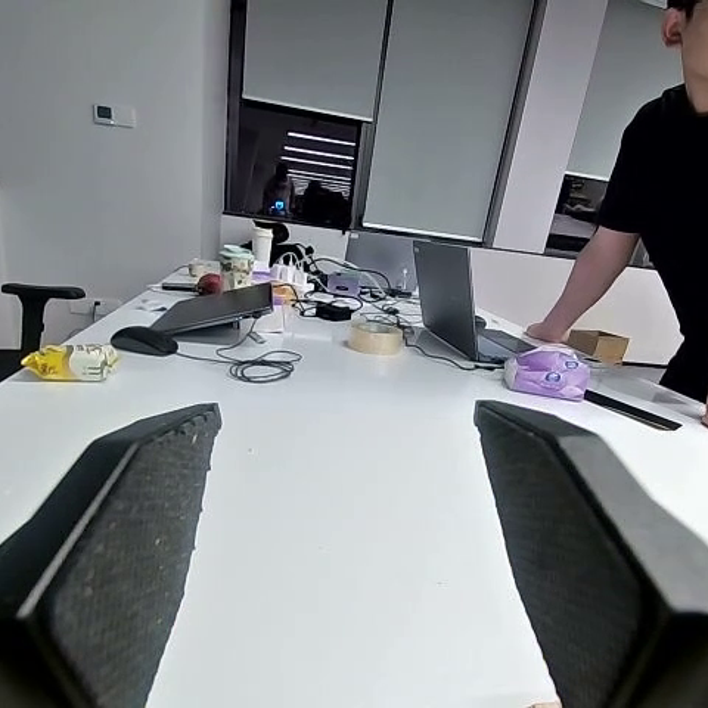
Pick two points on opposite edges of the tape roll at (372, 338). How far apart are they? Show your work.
Actual span ≈ 10.8 cm
Edges: (350, 338), (403, 338)
Apparent span = 403 − 350 = 53 px
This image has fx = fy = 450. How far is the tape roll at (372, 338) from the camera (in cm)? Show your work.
Distance = focal length × actual span ÷ apparent span = 450 × 10.8 ÷ 53 = 91.7 cm
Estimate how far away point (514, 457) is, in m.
0.083
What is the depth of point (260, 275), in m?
1.353
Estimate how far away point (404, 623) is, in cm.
28.6
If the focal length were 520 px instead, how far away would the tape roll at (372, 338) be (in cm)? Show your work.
Distance = focal length × actual span ÷ apparent span = 520 × 10.8 ÷ 53 = 106.0 cm
